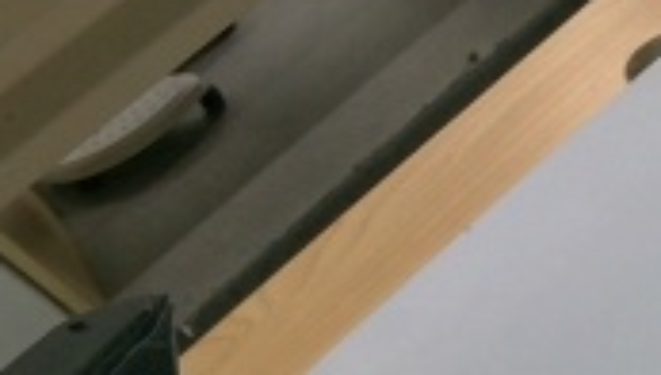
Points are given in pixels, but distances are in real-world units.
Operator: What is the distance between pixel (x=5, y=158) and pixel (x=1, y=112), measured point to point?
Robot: 0.07 meters
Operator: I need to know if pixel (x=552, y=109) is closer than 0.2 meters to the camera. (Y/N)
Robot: N
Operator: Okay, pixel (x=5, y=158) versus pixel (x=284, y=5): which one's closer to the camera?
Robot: pixel (x=5, y=158)
